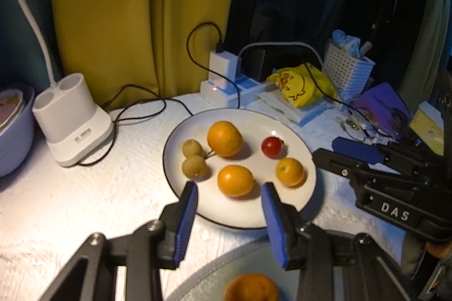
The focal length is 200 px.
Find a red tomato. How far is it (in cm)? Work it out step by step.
Pixel: (272, 145)
Edges: (262, 142), (281, 151)
Size in pixels = √((281 − 262)² + (151 − 142)²) = 21 px
Physical size ≈ 2.6 cm
Distance from the camera = focal length × physical size / size in pixels = 200 × 2.6 / 21 = 24.8 cm
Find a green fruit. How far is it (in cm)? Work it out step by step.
Pixel: (193, 166)
Edges: (183, 173), (205, 161)
Size in pixels = √((205 − 183)² + (173 − 161)²) = 25 px
Physical size ≈ 2.7 cm
Distance from the camera = focal length × physical size / size in pixels = 200 × 2.7 / 25 = 21.6 cm
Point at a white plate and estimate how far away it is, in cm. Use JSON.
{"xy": [255, 126], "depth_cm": 28.6}
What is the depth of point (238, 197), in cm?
21.1
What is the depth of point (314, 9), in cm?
47.0
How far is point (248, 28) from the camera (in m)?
0.380
